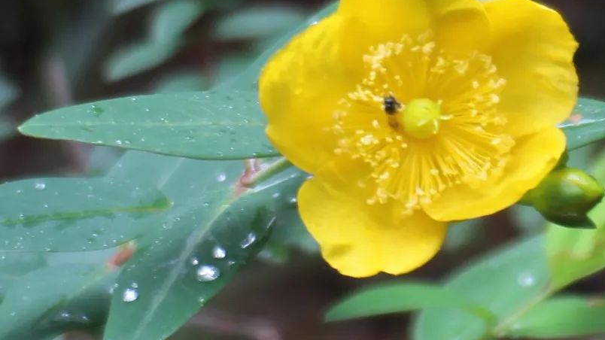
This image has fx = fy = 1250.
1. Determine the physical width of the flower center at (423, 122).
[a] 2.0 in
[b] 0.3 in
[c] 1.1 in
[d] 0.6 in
[c] 1.1 in
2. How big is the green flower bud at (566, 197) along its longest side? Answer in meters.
0.013 m
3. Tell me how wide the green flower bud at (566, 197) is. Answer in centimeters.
0.9 cm
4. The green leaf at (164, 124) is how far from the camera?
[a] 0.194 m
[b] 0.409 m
[a] 0.194 m
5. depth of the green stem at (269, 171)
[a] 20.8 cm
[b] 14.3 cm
[a] 20.8 cm
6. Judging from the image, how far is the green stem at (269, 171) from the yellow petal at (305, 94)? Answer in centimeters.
1.6 cm
